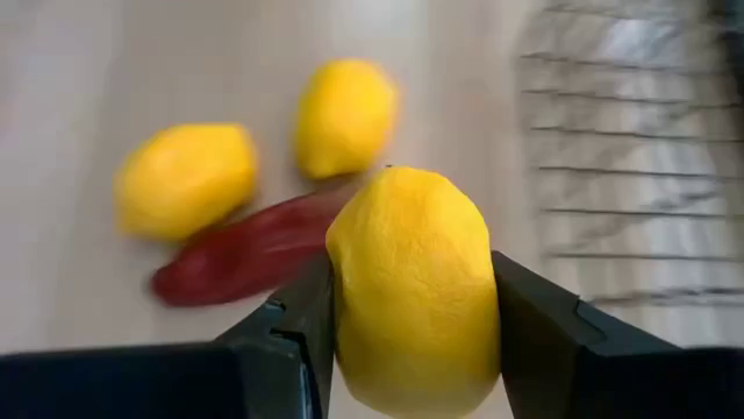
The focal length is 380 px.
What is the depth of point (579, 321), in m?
0.07
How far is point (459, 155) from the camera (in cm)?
23.9
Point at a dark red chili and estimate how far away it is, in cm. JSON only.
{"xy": [249, 255], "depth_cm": 17.4}
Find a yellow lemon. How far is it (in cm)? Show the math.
Pixel: (350, 99)
Edges: (337, 175), (356, 59)
Apparent size = sqrt((356 - 337)**2 + (175 - 59)**2) = 118 px
Actual size ~ 6.1 cm
Depth = focal length * actual size / apparent size = 380 * 6.1 / 118 = 19.6 cm
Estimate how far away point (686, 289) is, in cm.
23.7
